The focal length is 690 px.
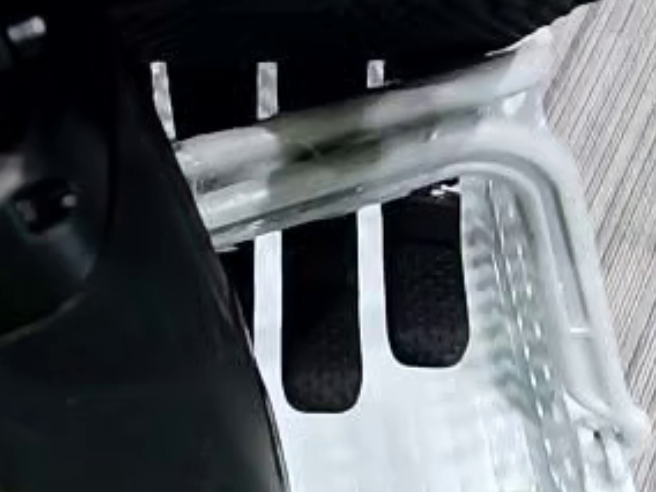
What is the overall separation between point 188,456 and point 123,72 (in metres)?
0.04

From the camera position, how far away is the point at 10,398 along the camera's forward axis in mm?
60

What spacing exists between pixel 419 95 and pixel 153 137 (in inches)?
1.78

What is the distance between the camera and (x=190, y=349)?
67 mm

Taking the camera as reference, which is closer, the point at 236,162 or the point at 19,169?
the point at 19,169

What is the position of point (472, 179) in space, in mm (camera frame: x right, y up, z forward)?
(24, 11, 120)

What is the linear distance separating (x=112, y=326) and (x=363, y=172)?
47mm

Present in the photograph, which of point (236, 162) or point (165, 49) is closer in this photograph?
point (165, 49)

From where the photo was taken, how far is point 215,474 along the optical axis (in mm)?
77

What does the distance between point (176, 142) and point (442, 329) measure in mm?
59

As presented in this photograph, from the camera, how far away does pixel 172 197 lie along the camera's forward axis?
0.06m

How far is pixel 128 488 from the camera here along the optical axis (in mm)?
72

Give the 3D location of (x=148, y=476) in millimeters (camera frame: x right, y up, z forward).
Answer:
(-19, -25, 72)

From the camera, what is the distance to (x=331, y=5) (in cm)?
6.1

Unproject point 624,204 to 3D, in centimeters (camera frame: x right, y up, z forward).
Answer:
(28.7, 4.0, 71.0)

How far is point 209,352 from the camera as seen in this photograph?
69 millimetres

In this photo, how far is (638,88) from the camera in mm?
764

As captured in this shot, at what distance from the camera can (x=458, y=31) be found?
2.92 inches
